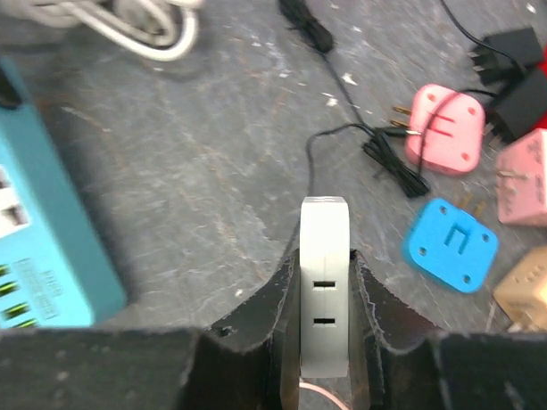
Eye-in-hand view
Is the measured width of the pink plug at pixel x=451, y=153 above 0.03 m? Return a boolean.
True
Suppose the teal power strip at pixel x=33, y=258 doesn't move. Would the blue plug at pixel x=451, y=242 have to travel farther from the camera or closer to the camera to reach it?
Closer
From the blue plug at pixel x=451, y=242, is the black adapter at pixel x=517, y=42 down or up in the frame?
Up
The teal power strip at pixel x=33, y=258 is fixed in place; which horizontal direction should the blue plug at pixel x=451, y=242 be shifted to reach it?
Left
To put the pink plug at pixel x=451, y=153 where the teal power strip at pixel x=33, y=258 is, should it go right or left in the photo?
Left
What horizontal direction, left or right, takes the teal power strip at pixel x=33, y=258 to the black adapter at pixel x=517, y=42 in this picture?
Right
